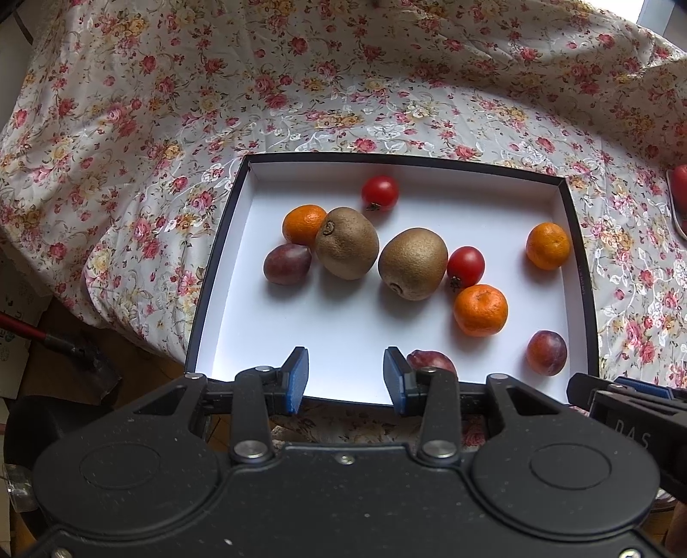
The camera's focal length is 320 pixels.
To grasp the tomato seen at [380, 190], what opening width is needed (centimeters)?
3.2
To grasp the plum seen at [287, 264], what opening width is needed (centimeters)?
3.6
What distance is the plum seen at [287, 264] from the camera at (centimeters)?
24.9
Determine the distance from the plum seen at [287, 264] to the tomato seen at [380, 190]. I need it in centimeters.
10.2
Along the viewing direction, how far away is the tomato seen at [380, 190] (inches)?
10.6
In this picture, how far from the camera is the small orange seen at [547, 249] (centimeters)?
23.2
